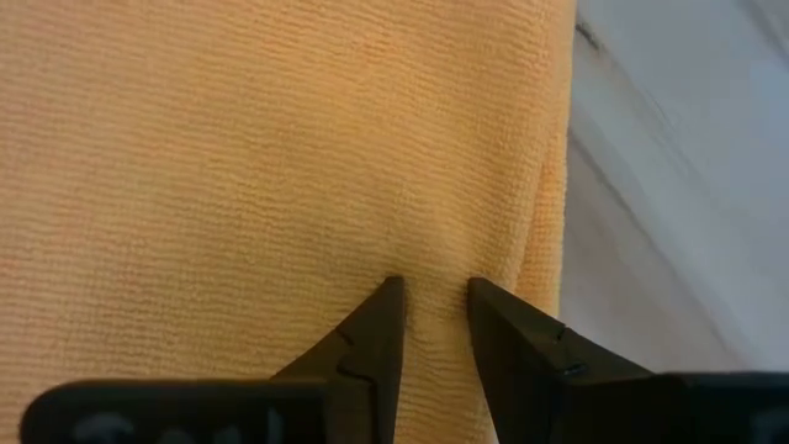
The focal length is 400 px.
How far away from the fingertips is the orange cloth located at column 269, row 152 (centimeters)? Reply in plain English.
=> Estimated at 5.7 centimeters.
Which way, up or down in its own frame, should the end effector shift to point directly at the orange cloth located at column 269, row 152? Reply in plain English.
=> The gripper should go up.
